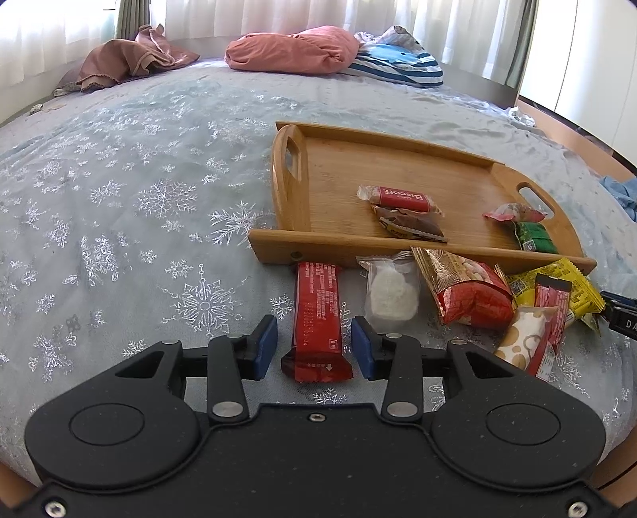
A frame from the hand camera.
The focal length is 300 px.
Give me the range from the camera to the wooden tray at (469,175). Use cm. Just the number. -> 37.6
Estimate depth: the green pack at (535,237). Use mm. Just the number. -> 235
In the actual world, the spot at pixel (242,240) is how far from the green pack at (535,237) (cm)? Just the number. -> 27.0
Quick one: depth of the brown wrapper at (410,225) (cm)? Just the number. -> 21.6
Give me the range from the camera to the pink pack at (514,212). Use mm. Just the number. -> 257
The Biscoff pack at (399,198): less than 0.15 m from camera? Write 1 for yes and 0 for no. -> 0
